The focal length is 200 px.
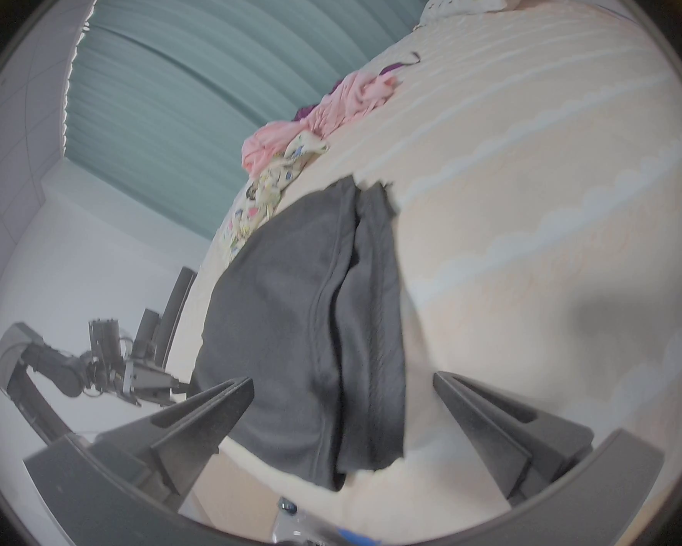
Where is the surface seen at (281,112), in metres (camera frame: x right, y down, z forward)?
(-0.444, -1.214, 1.230)

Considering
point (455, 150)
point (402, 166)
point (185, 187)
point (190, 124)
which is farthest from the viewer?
point (185, 187)

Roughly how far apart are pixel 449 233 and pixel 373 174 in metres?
0.115

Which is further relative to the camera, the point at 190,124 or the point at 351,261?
the point at 190,124

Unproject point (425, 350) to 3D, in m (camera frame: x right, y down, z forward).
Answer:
(0.039, 0.036, 0.085)

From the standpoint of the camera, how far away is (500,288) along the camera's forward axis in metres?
0.073

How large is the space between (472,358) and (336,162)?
11.20 inches

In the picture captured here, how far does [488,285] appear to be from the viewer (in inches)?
3.07

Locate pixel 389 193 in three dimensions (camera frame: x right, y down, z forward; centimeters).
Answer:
(4.0, -6.6, 15.7)

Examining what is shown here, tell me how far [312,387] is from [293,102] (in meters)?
1.730

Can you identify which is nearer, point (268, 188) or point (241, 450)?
point (241, 450)

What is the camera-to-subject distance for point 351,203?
149 mm

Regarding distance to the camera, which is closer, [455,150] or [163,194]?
[455,150]

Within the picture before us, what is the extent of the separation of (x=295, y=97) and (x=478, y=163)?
5.376ft

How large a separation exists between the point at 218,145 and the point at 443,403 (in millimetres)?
2058

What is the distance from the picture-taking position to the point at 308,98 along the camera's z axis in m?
1.156

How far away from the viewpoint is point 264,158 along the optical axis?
1.137 feet

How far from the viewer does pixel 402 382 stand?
0.275ft

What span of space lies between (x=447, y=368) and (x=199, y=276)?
113.5 centimetres

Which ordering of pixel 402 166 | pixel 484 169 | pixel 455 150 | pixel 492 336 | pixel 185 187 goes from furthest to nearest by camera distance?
1. pixel 185 187
2. pixel 402 166
3. pixel 455 150
4. pixel 484 169
5. pixel 492 336

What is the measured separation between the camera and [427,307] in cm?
9.4

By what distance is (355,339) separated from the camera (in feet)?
0.315

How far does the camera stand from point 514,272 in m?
0.071
